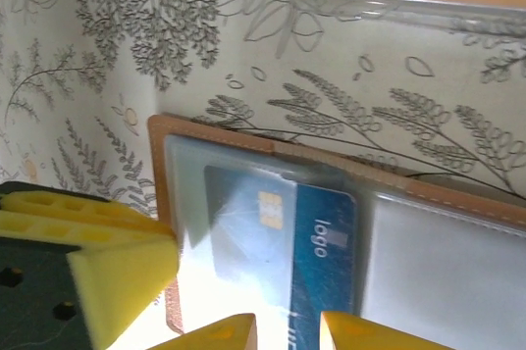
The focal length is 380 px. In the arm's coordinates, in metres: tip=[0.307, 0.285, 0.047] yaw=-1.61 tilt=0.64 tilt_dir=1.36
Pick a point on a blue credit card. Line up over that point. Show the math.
Blue credit card: at (301, 274)
Where the gripper would land: (334, 286)
Gap right in the image: about -0.011 m
Gap up in the image: about 0.001 m
Image right, in the arm's axes = (cos(yaw), sin(yaw)) = (cos(-1.61), sin(-1.61)) = (-0.039, -0.999)
Image up, in the arm's axes = (-sin(yaw), cos(yaw)) = (0.999, -0.039)
Move = gap right * image right + gap up * image up = -0.011 * (-0.039, -0.999) + 0.001 * (0.999, -0.039) = (0.001, 0.011) m
Goal = tip + move = (0.307, 0.285) + (0.001, 0.011) = (0.308, 0.296) m
Length of the move = sqrt(0.001^2 + 0.011^2) = 0.011 m
Lined up before moving (within 0.02 m)? 0.011 < 0.02, so yes
